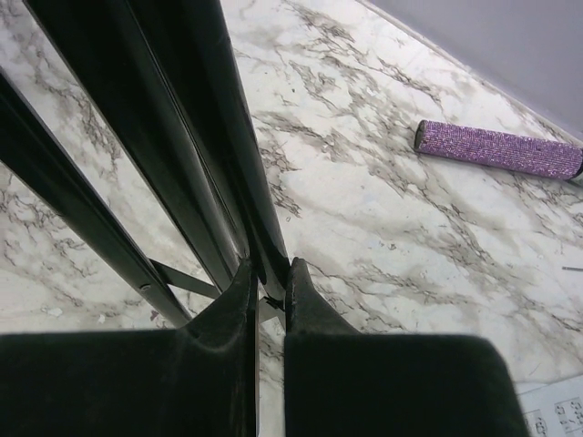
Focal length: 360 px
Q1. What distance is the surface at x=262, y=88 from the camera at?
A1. 0.442 m

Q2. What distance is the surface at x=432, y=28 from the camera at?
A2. 0.504 m

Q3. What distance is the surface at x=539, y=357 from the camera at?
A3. 0.345 m

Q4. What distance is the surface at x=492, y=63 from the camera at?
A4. 0.482 m

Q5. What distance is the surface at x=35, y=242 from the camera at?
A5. 0.340 m

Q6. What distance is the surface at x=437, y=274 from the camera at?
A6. 0.369 m

